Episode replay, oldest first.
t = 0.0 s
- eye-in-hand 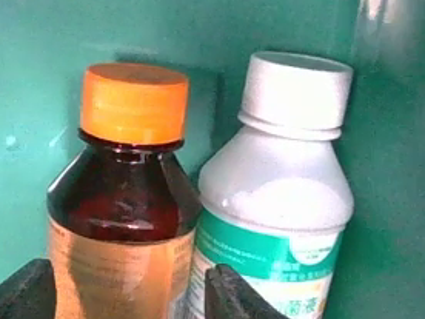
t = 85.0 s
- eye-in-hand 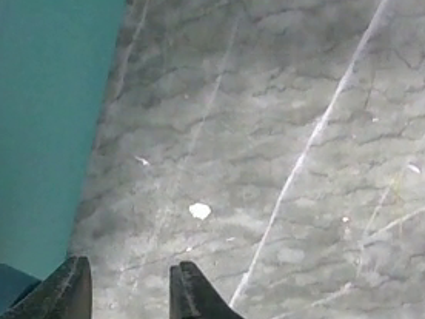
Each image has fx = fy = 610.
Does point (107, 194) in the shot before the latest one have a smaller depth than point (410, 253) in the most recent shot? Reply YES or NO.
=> YES
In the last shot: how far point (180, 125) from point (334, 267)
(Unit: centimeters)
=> 8.2 cm
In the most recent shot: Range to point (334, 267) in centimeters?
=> 24.2 cm
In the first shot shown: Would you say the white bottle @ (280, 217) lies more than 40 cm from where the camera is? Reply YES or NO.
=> NO
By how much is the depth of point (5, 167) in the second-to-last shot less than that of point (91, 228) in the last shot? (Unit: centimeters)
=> 5.9 cm
